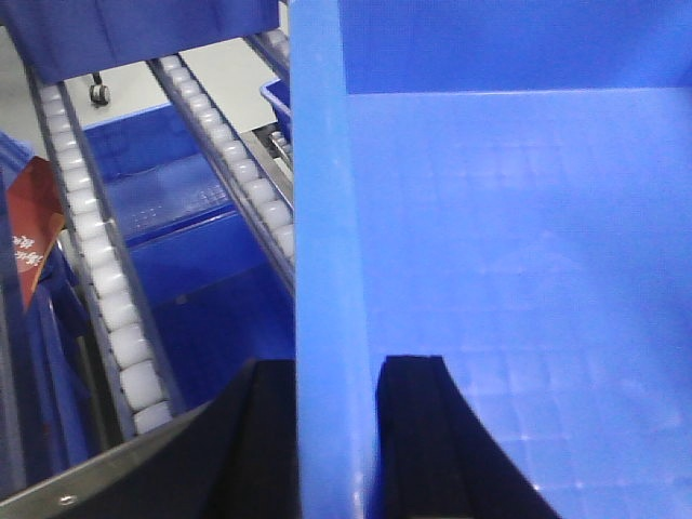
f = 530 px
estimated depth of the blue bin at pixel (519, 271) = 30 centimeters
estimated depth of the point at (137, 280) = 48 centimeters
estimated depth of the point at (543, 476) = 25 centimeters
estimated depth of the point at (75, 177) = 56 centimeters
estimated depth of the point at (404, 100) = 35 centimeters
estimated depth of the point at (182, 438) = 8 centimeters
